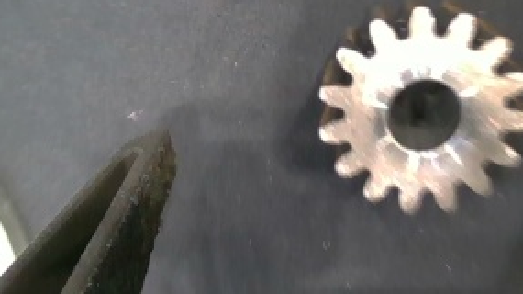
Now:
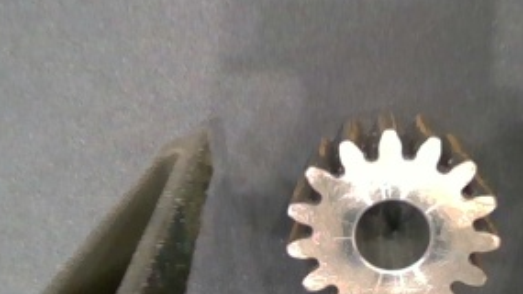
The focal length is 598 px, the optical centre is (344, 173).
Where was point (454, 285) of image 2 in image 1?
[487, 167]
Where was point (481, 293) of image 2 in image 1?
[514, 178]
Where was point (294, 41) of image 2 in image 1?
out of view
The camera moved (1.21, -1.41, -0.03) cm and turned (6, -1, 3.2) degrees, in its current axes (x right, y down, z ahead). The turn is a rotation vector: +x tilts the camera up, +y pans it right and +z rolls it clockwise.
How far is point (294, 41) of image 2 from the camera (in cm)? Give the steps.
Match in image 1: out of view, so can't triangulate
Estimated depth: about 13.2 cm
